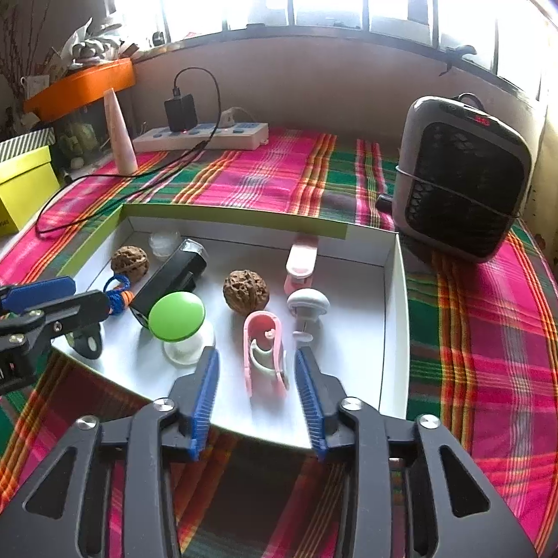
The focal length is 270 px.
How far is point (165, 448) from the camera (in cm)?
6.4
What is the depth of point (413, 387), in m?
0.13
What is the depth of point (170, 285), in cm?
16.6
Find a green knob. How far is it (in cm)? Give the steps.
Location: (178, 314)
Endpoints: (149, 330), (203, 303)
Apparent span = √((203 - 149)² + (330 - 303)²) = 60 px
Physical span ≈ 3.4 cm
Distance = focal length × physical span / apparent span = 270 × 3.4 / 60 = 15.3 cm
